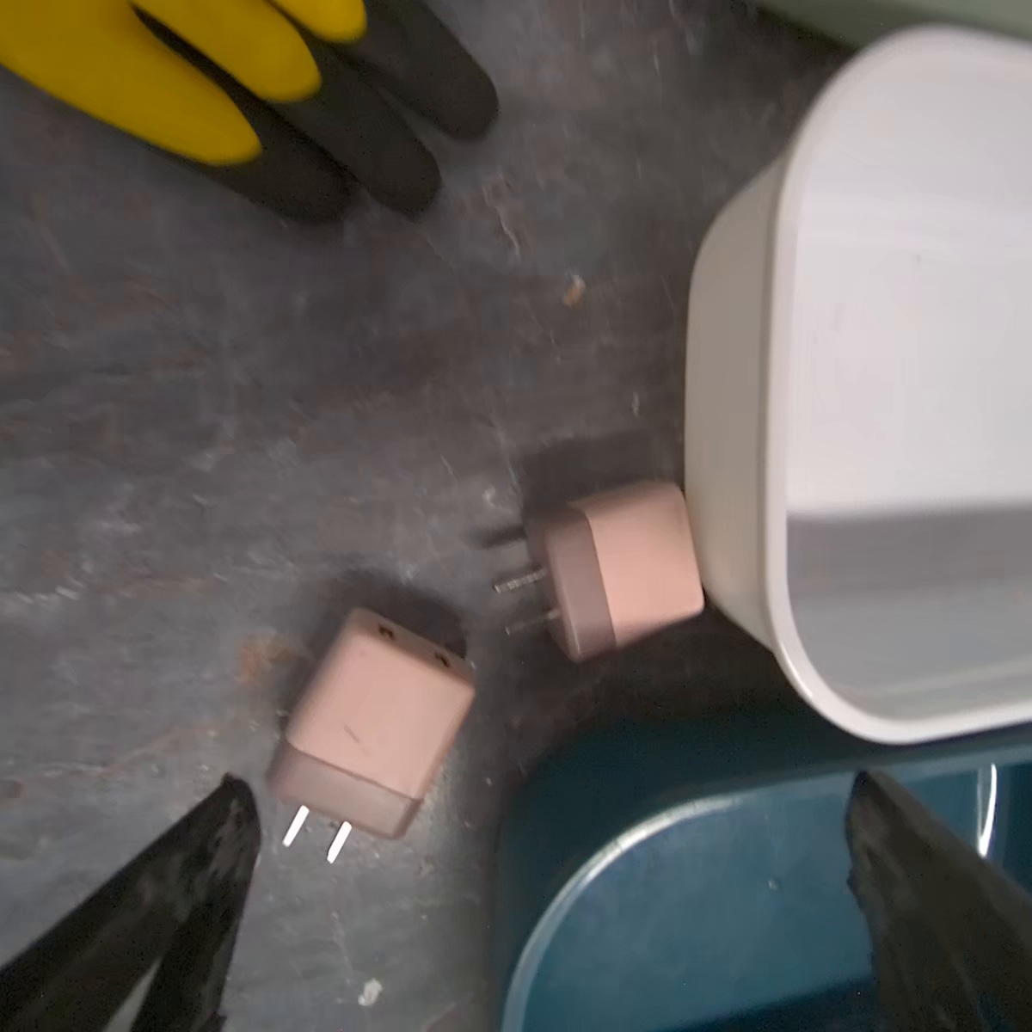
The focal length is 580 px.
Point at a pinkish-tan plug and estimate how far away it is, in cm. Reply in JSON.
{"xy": [614, 556], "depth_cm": 16.6}
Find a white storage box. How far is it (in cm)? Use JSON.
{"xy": [1027, 341], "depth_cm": 22.8}
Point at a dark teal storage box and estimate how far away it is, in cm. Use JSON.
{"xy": [677, 912], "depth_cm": 21.4}
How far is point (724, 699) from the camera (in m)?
0.211
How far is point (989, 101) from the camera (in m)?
0.149
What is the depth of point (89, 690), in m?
0.158
